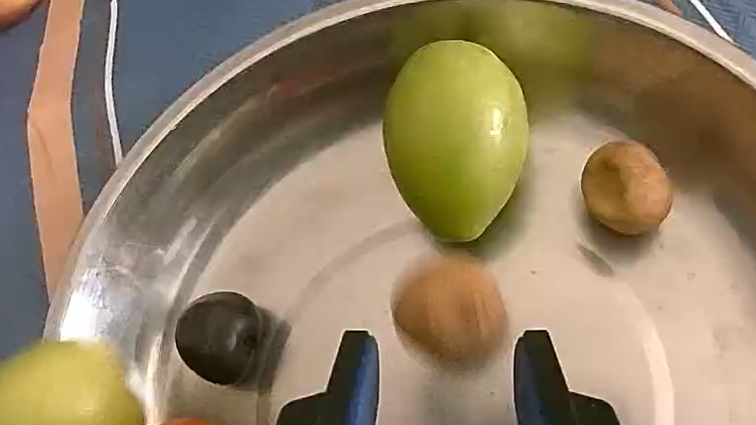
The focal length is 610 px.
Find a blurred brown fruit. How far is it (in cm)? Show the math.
Pixel: (449, 310)
Endpoints: (393, 319), (506, 304)
Size in pixels = sqrt((506 - 393)^2 + (319 - 304)^2) = 114 px
Actual size ≈ 3.0 cm
Distance from the camera = focal length * actual size / size in pixels = 610 * 3.0 / 114 = 16.1 cm
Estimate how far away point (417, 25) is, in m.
0.173
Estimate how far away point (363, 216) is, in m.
0.179
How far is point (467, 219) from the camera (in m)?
0.155
